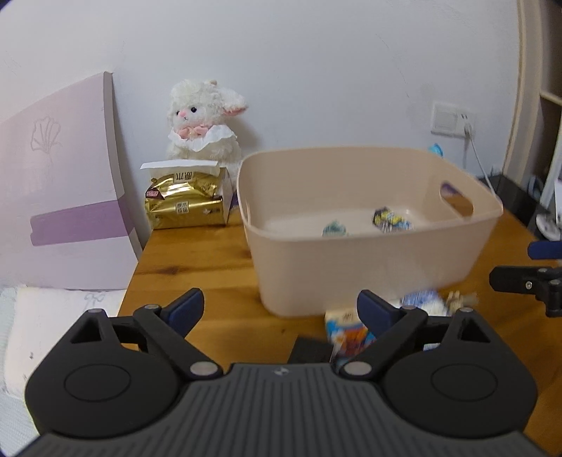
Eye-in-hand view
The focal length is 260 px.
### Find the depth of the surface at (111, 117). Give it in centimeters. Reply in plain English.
Relative to the camera, the surface at (111, 117) sits at a depth of 45.9 centimeters.

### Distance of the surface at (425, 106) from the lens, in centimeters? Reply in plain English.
In this image, the depth of the surface at (425, 106) is roughly 56.0 centimeters.

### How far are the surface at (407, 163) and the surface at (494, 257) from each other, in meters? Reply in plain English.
The segment joining the surface at (407, 163) and the surface at (494, 257) has a length of 0.217 meters.

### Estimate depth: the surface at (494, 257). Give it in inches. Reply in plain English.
In camera coordinates, the surface at (494, 257) has a depth of 12.8 inches.

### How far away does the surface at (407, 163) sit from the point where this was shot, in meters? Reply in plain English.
The range from the camera to the surface at (407, 163) is 0.383 meters.

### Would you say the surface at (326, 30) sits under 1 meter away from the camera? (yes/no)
yes

